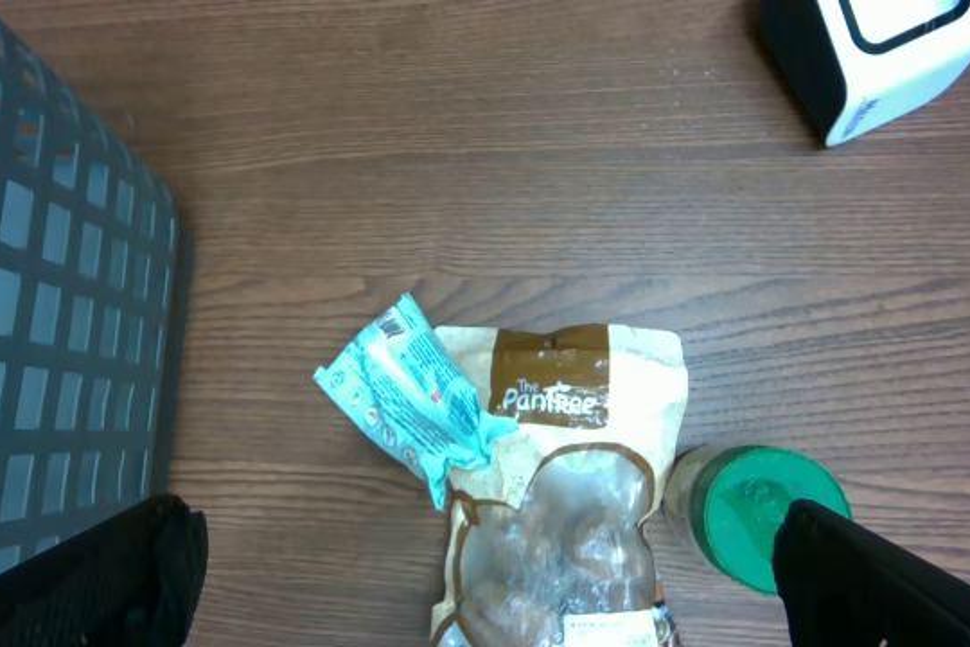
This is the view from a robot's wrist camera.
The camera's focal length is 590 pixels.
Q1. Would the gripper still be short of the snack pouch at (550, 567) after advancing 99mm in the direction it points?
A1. Yes

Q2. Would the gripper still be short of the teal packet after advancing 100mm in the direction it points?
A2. Yes

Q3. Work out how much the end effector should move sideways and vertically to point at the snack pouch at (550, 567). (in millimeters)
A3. Right by 42mm and down by 182mm

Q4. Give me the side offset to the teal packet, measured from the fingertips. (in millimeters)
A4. Left by 45mm

